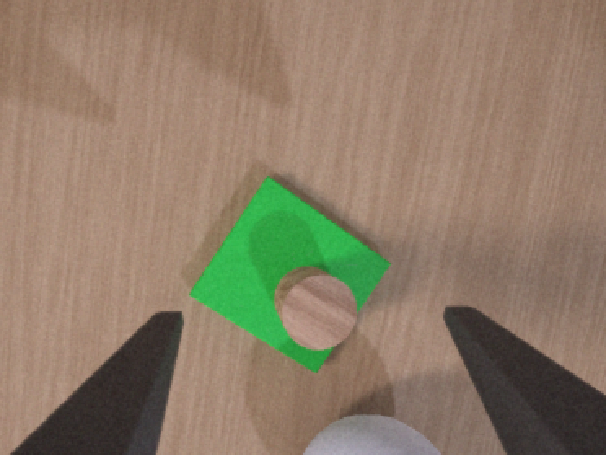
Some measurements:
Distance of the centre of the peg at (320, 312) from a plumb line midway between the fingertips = 1.4 cm
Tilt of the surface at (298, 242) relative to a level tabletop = 0 degrees
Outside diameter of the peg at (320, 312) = 2.6 cm
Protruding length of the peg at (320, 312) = 2.4 cm
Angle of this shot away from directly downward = 11 degrees
